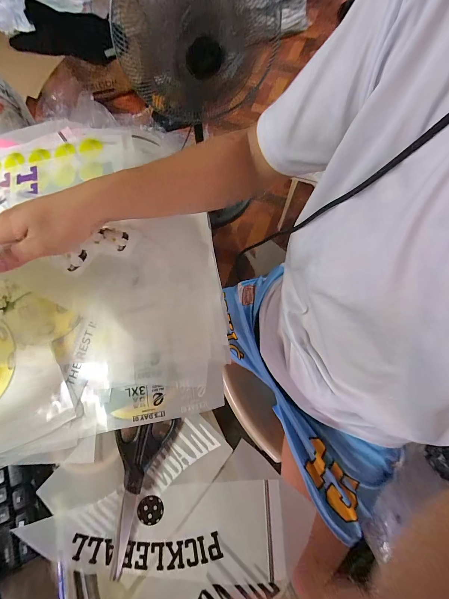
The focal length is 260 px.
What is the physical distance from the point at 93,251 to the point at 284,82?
8.309 ft

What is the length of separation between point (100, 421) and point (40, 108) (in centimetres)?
212.4

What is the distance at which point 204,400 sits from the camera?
33.4 centimetres

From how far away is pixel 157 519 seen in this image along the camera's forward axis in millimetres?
299

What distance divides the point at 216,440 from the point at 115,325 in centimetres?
18.6

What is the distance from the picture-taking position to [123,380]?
12.21 inches

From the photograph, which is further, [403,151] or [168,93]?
[168,93]

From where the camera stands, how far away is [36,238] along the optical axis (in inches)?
9.97

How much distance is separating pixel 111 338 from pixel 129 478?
0.516 feet

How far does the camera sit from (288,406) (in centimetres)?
51.3

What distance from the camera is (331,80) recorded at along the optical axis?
0.225 meters

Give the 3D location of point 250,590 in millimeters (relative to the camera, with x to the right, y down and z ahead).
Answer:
(27, 299, 271)

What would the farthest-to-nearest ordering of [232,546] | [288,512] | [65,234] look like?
[288,512]
[232,546]
[65,234]

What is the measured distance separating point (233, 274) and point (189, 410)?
40.48 inches

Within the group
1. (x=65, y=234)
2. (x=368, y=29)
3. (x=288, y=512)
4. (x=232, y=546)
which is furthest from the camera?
(x=288, y=512)

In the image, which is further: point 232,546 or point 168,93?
point 168,93

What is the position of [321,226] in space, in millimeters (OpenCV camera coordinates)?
(115, -87, 311)

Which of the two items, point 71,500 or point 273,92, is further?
point 273,92

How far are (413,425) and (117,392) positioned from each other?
0.398 metres

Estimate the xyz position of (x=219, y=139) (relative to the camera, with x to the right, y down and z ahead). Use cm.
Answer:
(-0.6, -19.3, 31.8)

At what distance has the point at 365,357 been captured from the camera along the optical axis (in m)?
0.374

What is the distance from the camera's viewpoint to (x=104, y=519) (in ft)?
0.959

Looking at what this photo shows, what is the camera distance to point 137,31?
138.2cm
